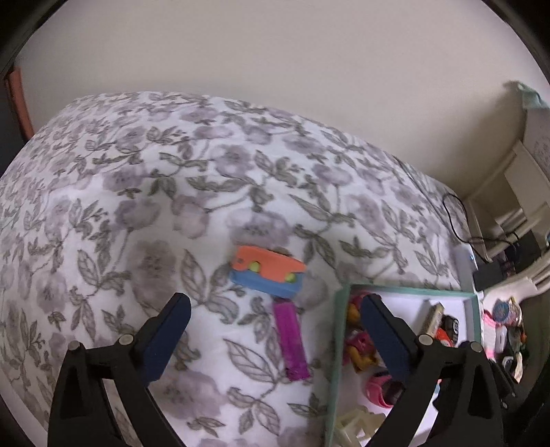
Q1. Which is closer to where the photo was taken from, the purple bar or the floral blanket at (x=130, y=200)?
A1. The purple bar.

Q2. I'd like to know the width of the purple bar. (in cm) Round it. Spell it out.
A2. Two centimetres.

